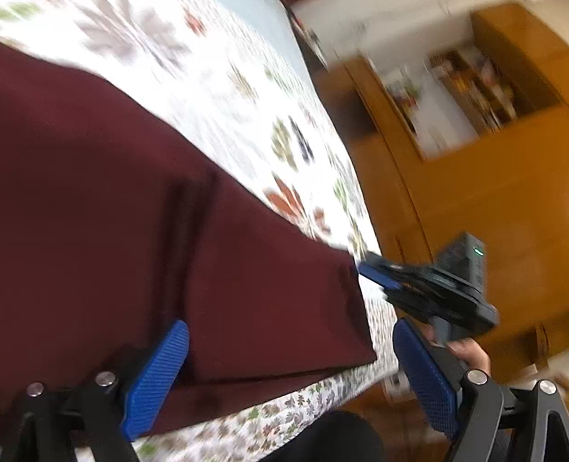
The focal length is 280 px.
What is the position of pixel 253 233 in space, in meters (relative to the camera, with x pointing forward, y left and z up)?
(0.244, 0.027, -0.002)

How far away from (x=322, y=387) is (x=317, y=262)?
0.480 feet

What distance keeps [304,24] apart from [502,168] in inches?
63.84

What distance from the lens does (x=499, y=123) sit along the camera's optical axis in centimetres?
158.7

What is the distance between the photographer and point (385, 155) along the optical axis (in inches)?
65.18

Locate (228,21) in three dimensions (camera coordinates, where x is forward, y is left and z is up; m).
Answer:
(0.471, 0.122, 0.448)

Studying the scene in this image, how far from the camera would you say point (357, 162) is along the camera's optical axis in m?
1.75

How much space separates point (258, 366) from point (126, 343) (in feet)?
0.34

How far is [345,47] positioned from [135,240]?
2330 millimetres

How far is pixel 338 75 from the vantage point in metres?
1.98

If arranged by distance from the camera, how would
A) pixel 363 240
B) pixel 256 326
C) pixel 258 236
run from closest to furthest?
1. pixel 256 326
2. pixel 258 236
3. pixel 363 240

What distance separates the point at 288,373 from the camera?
0.22 metres

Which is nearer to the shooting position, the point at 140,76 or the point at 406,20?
the point at 140,76

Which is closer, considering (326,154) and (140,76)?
(140,76)

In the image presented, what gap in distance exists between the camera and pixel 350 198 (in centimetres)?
62.4

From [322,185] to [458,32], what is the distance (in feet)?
8.34

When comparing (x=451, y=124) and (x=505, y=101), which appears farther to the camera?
(x=451, y=124)

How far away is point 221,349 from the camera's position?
6.91 inches

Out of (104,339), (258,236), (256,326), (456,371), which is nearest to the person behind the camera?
(456,371)

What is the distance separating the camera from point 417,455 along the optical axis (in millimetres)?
1369

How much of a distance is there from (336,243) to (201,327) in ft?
1.03

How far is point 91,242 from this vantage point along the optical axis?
0.423 feet

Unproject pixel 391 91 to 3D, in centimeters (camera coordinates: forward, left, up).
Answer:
(194.0, -84.2, 112.1)
